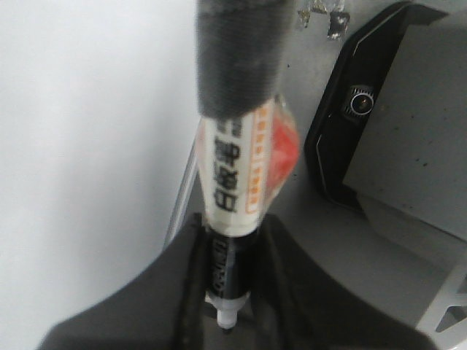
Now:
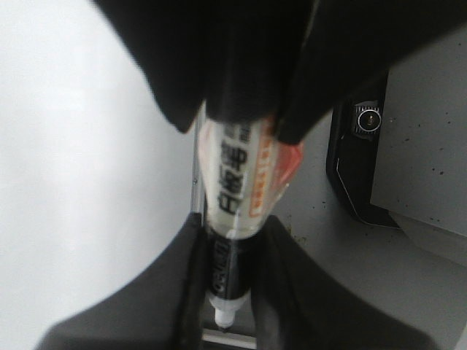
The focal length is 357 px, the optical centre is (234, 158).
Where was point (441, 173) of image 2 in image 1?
[425, 164]
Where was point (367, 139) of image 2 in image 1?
[353, 122]
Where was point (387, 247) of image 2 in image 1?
[343, 228]
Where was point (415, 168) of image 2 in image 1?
[398, 156]
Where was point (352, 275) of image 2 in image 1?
[305, 247]
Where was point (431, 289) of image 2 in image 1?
[373, 272]
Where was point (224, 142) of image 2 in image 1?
moved
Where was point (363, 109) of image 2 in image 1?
[358, 92]
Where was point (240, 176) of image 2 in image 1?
moved
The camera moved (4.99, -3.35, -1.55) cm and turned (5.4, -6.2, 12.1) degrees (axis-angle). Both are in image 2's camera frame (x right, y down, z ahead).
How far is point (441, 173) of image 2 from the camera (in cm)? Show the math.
In image 1: (425, 164)
Lens distortion: small
With the camera's turn undone = (425, 164) rotated by (-5.4, 6.2, -12.1) degrees = (478, 152)
Disparity in x = 478 − 441 = 37 px
Pixels from centre = 478 − 234 = 244 px
Depth = (focal length × move right − pixels from centre × move ahead) ÷ disparity = (357 × 4.99 − 244 × (-1.55)) ÷ 37 = (1781.43 − (-378.2)) ÷ 37 = 2159.63 ÷ 37 = 58.4 cm
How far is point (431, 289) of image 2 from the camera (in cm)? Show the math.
In image 1: (373, 272)
Lens distortion: small
With the camera's turn undone = (373, 272) rotated by (-5.4, 6.2, -12.1) degrees = (452, 278)
Disparity in x = 452 − 431 = 21 px
Pixels from centre = 452 − 234 = 218 px
Depth = (focal length × move right − pixels from centre × move ahead) ÷ disparity = (357 × 4.99 − 218 × (-1.55)) ÷ 21 = (1781.43 − (-337.9)) ÷ 21 = 2119.33 ÷ 21 = 100.9 cm
